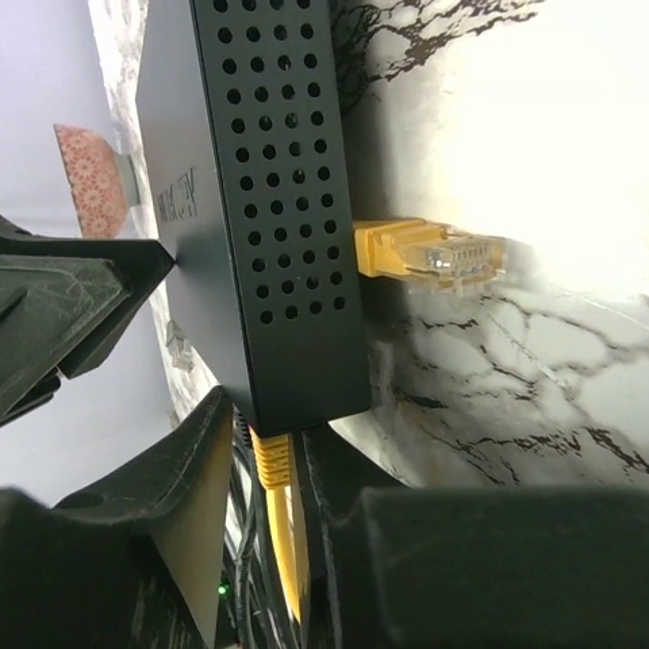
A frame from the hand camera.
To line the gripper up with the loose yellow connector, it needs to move 3.0cm to the right.
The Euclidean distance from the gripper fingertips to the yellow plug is 1.9cm.
